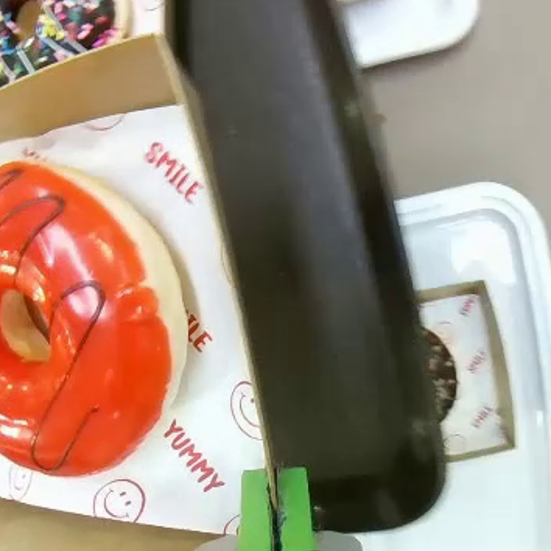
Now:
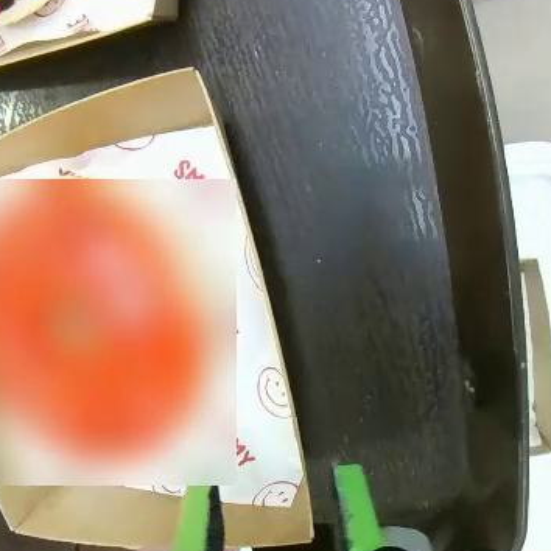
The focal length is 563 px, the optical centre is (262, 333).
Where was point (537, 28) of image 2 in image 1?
[480, 86]
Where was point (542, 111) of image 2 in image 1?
[487, 156]
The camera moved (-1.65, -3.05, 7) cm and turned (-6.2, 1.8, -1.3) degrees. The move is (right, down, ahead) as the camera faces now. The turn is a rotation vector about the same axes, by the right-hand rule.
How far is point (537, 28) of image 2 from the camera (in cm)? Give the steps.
Same point in image 1: (480, 86)
Lens distortion: too large to triangulate
Depth by eye: about 29.5 cm
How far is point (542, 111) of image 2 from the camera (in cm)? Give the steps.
Same point in image 1: (487, 156)
Lens distortion: too large to triangulate
Depth by eye: about 31.1 cm
